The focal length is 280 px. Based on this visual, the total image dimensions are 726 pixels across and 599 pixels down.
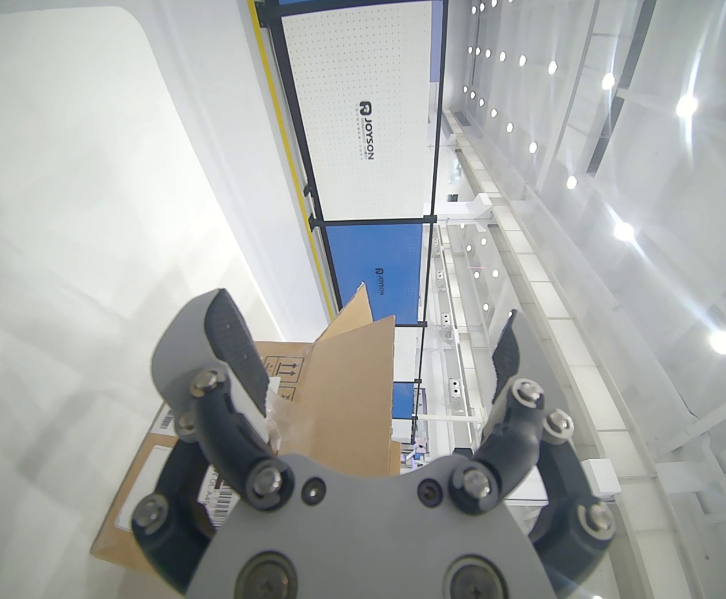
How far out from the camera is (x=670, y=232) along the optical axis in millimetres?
3932

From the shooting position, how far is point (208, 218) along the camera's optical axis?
385 millimetres

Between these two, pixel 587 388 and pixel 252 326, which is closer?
pixel 252 326

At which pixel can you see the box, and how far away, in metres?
(341, 397), 0.264 metres

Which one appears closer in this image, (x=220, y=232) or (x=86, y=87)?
(x=86, y=87)

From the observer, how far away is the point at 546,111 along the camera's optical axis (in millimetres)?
6526

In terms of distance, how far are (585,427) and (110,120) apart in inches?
297.89

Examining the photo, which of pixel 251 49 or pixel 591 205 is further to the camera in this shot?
pixel 591 205

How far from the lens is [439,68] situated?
171.0 centimetres

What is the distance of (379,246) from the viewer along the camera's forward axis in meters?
2.739

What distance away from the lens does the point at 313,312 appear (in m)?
2.839

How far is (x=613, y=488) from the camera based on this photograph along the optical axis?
14.605 feet

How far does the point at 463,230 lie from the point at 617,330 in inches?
215.58

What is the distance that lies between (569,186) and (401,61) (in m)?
6.369

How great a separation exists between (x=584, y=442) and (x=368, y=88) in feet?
23.858

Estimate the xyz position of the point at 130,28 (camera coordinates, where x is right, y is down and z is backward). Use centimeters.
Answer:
(-23.7, -27.3, -25.2)

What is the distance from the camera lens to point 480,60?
8572 mm

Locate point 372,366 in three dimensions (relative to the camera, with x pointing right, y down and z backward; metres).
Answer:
(0.009, 0.064, -0.266)
